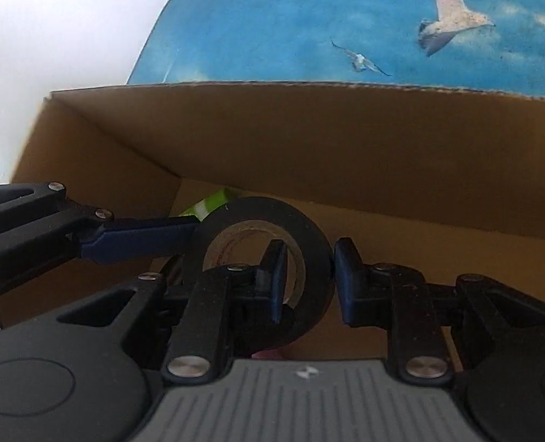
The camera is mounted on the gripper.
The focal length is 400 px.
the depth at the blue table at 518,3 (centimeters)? 18.5 centimeters
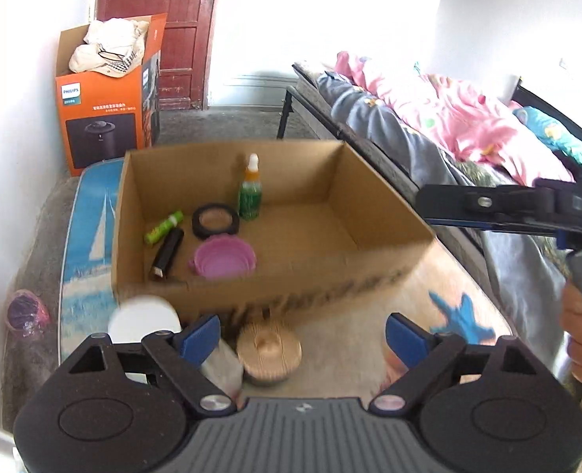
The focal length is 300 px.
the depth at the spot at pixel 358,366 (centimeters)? 28.6 centimeters
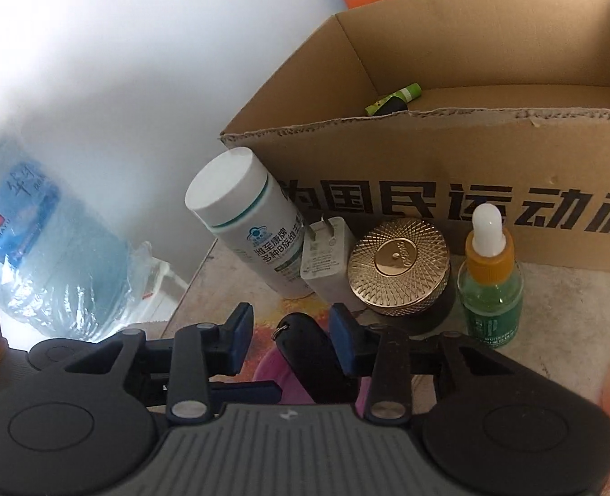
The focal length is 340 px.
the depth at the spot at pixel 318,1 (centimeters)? 111.2 centimeters
